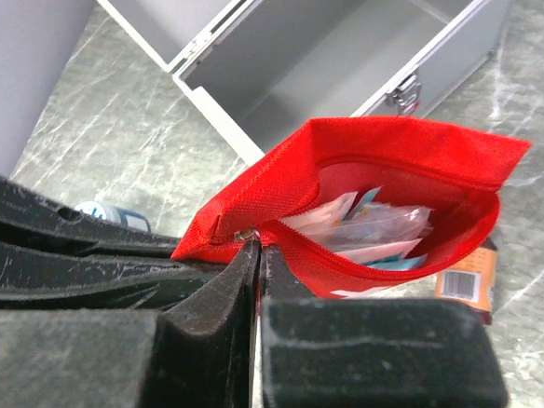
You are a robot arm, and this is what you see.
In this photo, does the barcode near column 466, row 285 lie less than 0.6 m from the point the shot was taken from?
Yes.

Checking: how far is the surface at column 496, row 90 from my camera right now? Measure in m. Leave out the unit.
0.351

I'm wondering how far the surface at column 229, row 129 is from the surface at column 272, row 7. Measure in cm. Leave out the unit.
13.3

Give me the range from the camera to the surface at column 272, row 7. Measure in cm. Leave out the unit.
34.5

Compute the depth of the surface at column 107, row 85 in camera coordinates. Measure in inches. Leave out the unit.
21.0

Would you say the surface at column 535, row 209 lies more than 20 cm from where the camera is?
Yes.

